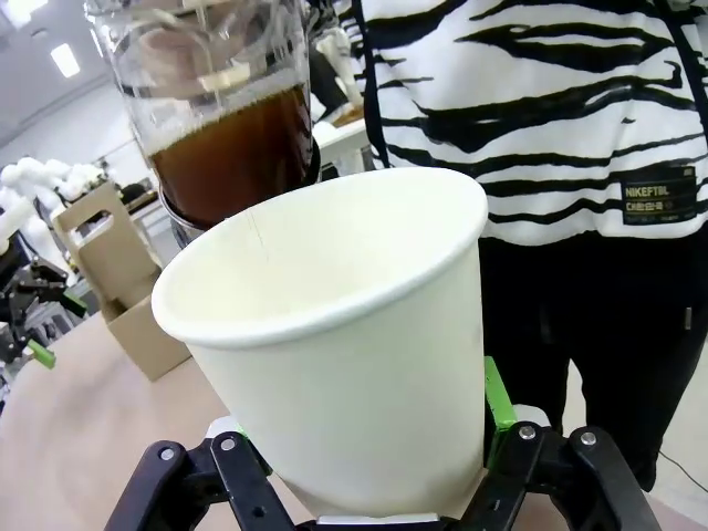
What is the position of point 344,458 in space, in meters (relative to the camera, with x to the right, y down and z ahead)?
(-0.002, 0.039, 0.079)

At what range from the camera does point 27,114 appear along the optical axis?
3.796 metres

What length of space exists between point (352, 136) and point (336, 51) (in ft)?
5.691

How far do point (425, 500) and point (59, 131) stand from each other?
6427mm

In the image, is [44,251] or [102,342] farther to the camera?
[44,251]

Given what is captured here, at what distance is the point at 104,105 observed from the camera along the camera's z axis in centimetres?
472.2

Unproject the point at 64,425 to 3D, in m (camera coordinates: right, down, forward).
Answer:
(-0.381, 0.199, 0.406)

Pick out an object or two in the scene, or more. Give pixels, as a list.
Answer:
- cup [344, 365]
- jug [210, 66]

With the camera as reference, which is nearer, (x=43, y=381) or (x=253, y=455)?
(x=253, y=455)

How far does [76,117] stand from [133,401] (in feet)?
19.896

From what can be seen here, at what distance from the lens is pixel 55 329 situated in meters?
2.024

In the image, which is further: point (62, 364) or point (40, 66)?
point (40, 66)

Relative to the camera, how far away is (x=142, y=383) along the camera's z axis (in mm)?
433

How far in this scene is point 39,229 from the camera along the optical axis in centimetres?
155.1

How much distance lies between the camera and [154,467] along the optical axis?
0.277 ft

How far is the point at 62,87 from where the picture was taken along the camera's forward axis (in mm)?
3829

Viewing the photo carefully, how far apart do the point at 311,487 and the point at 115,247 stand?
0.471 meters

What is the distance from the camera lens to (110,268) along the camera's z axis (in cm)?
45.2
